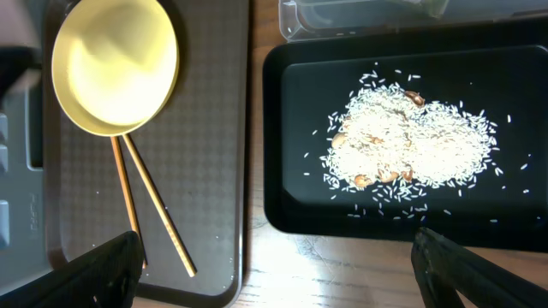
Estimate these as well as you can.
fingertip-to-black tray near (480, 63) lateral offset = 19 centimeters right
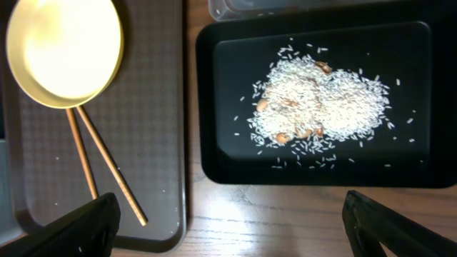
fingertip-to-black tray near (388, 38) lateral offset = 18 centimeters right
